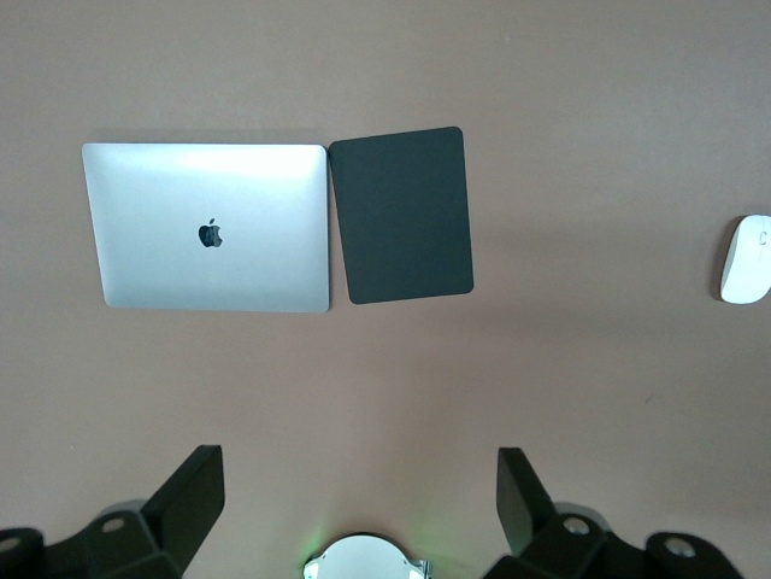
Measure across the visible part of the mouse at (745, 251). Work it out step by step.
Actual span ≈ 11.3 cm
Edges: (745, 216), (745, 304)
Span in the image = 304 − 216 = 88 px
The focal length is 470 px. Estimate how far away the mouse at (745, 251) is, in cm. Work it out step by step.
Distance from the camera = focal length × actual span ÷ span in the image = 470 × 11.3 ÷ 88 = 60.4 cm
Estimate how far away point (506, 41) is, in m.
0.535
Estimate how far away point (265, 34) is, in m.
0.539
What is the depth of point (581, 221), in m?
0.586
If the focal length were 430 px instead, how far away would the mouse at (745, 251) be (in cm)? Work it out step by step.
Distance from the camera = focal length × actual span ÷ span in the image = 430 × 11.3 ÷ 88 = 55.2 cm
